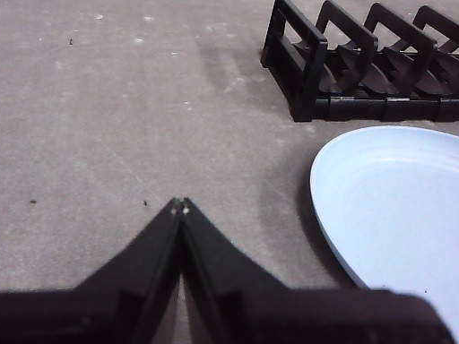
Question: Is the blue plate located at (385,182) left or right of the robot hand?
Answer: Right.

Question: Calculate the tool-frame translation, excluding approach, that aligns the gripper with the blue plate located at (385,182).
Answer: 15.4cm right; 7.3cm down.

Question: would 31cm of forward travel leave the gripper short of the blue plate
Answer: No.

